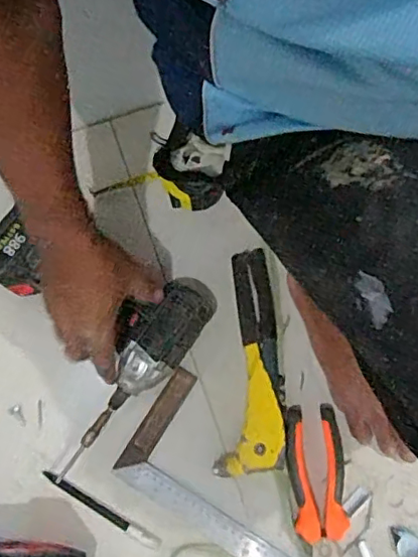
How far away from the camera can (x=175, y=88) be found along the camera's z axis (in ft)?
1.40

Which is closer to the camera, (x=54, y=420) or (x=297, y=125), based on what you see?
(x=297, y=125)

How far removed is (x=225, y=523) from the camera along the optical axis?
61.1 centimetres

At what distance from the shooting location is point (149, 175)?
0.74 m

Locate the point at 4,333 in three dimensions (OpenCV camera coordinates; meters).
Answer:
(-0.238, 0.065, 0.686)

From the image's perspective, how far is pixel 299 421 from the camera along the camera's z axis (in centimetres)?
63.0

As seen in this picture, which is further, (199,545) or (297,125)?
(199,545)

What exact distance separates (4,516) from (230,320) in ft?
1.05

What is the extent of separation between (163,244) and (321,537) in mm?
376

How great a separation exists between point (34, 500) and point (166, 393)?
0.588 ft

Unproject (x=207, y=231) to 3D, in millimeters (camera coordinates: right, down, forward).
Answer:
(-1, -57, 713)

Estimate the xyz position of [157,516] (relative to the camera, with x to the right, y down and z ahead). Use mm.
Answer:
(-54, 253, 613)

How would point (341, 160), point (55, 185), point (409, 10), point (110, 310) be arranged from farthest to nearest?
point (110, 310)
point (55, 185)
point (341, 160)
point (409, 10)

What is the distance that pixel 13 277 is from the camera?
0.64m

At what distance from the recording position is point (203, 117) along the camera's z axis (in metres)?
0.36

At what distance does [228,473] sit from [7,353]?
0.29 metres

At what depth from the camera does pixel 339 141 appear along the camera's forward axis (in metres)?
0.33

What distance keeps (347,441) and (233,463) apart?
12.9 centimetres

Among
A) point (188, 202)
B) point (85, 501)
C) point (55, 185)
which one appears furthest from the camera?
point (188, 202)

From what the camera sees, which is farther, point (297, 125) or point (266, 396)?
point (266, 396)

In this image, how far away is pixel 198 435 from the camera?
64.3 cm

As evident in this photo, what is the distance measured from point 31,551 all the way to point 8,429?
15.8 centimetres

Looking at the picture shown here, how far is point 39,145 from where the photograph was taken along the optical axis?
0.44 meters
